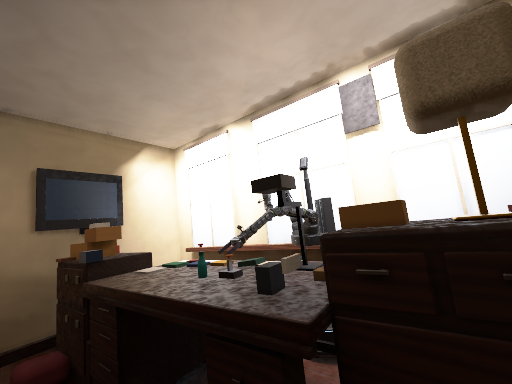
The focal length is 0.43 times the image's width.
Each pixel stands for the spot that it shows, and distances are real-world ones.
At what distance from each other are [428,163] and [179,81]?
8.249ft

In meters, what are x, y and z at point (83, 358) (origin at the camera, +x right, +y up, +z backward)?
(-1.325, -1.279, -1.777)

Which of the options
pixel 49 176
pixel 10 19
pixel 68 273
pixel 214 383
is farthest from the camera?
pixel 49 176

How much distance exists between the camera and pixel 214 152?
3.579m

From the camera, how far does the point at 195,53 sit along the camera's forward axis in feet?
6.814

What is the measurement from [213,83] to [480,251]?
257.4cm

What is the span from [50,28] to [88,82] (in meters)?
0.646

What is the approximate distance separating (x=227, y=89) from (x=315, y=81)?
103.1cm

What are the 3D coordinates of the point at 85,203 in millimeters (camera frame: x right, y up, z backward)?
(-2269, -153, -3079)

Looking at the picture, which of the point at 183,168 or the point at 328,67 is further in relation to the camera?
the point at 183,168

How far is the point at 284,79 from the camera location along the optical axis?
2601 millimetres

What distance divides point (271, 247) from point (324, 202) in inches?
39.55

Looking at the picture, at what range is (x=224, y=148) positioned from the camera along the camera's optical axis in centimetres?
345.2

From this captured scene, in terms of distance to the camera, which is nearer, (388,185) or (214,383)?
(214,383)

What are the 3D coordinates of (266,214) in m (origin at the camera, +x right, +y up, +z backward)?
(0.079, -0.168, -1.731)

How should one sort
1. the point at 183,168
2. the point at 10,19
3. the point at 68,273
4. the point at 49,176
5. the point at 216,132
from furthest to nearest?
the point at 183,168, the point at 216,132, the point at 49,176, the point at 68,273, the point at 10,19

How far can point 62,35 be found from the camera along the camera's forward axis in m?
1.755

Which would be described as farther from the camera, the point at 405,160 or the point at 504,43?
the point at 405,160

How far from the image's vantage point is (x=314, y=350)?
2.306ft

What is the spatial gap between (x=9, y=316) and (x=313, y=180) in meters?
3.541

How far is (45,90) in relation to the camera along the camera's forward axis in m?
2.353

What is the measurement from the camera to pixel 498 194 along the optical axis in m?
1.739

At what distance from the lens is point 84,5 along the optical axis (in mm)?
1550
